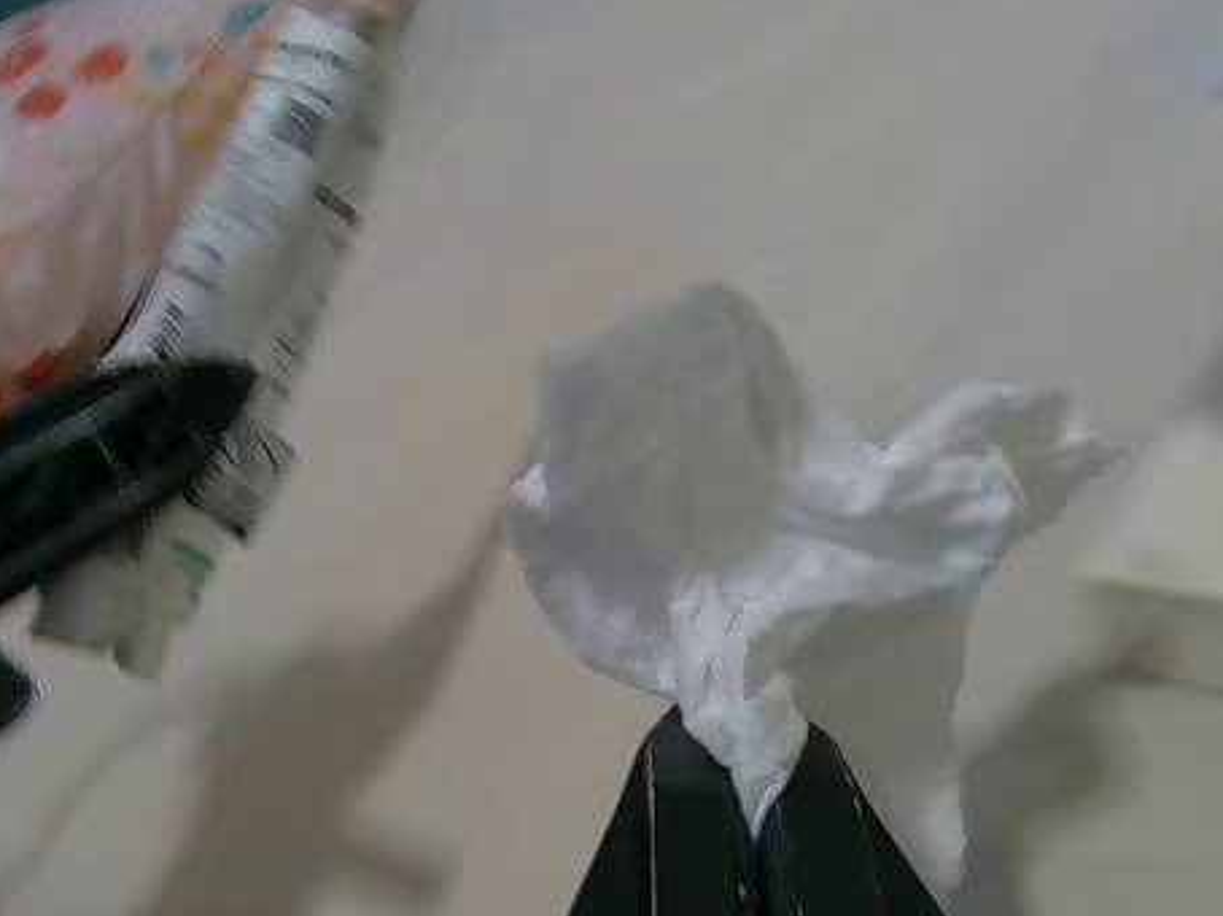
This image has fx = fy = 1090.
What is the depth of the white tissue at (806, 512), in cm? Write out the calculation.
Actual span ~ 3.9 cm
Edge pixels: (616, 327), (911, 615)
Span in the image = sqrt((911 - 616)**2 + (615 - 327)**2) = 412 px
Depth = focal length * actual span / span in the image = 1090 * 3.9 / 412 = 10.3 cm
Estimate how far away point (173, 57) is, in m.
0.679
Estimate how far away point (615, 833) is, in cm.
8.1
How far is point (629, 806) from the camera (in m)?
0.082
